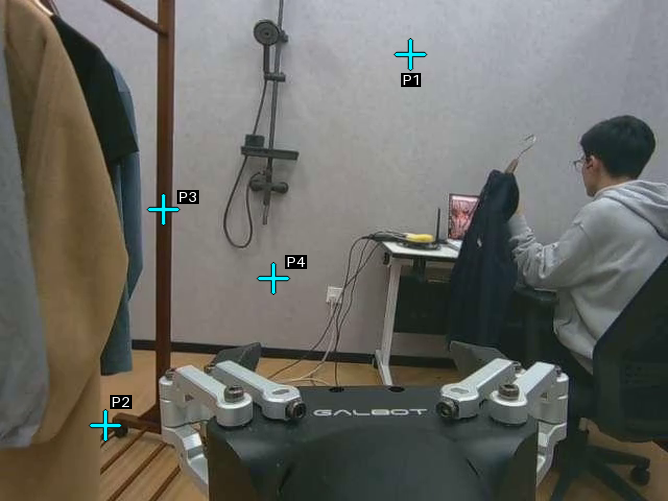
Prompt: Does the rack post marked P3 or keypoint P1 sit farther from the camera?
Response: keypoint P1

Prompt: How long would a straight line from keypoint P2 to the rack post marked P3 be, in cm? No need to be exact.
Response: 93 centimetres

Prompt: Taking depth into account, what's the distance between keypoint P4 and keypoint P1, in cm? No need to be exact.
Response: 134 centimetres

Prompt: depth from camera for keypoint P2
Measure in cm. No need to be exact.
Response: 159 centimetres

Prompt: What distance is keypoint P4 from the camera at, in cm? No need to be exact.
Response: 222 centimetres

